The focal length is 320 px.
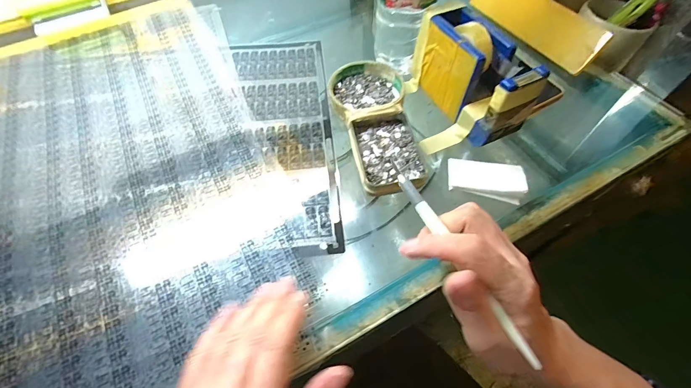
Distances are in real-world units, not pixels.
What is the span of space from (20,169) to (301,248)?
302mm

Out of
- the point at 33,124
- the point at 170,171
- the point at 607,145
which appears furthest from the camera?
the point at 607,145

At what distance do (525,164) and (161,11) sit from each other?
2.000 ft

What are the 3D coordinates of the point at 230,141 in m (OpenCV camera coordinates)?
(-0.117, -0.054, 0.331)

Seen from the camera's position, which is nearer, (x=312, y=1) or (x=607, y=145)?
(x=607, y=145)

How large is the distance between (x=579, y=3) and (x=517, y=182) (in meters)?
0.310

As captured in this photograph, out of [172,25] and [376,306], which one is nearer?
[376,306]

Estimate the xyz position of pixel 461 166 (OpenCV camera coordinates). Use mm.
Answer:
(112, -27, 313)

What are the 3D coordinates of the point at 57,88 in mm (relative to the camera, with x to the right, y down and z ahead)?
(-348, -128, 391)

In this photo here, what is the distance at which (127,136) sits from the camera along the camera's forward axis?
0.343 m

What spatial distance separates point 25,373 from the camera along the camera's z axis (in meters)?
0.232

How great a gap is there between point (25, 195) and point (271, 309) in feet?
0.915

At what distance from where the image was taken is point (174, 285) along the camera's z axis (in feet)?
0.852

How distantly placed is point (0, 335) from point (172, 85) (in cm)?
28.2

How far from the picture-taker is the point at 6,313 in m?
0.249

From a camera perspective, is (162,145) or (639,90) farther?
(639,90)

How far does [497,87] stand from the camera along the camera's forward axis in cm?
27.1

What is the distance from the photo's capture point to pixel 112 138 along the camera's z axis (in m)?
0.341

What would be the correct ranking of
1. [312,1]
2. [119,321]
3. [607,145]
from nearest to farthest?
1. [119,321]
2. [607,145]
3. [312,1]

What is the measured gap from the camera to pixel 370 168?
310mm

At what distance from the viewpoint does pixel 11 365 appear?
23.5 centimetres

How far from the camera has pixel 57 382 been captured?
0.229 meters

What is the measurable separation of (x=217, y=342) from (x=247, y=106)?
25.0 cm
